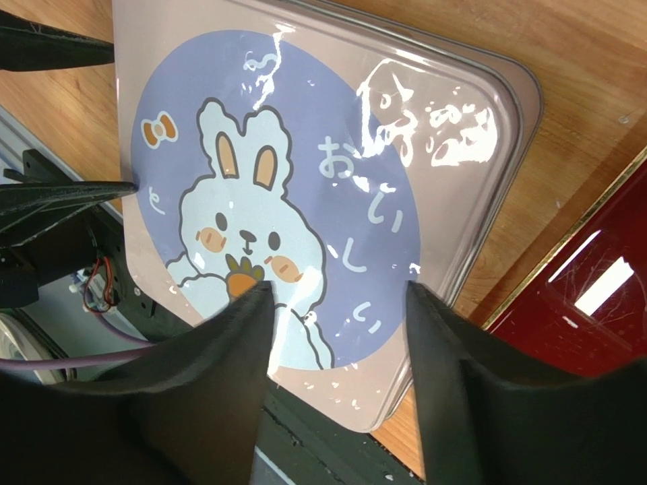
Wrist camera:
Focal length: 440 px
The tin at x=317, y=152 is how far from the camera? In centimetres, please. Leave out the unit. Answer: 16.8
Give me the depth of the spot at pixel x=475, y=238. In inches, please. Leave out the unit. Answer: 5.9
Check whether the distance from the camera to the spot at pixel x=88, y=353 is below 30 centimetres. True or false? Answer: false
